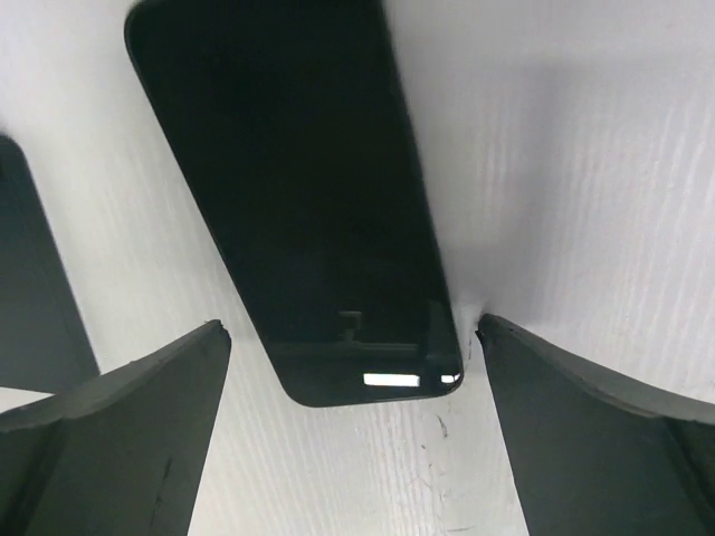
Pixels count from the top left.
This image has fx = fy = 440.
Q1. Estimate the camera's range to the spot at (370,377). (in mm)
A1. That's 164 mm.

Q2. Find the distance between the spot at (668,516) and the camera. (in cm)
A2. The depth is 6.4 cm.

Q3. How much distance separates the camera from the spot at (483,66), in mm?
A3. Depth: 114 mm.

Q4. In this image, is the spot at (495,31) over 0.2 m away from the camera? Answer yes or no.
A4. no

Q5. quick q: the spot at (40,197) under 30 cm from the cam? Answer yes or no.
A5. yes

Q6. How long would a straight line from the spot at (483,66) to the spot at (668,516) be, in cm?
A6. Straight line: 10.4 cm.

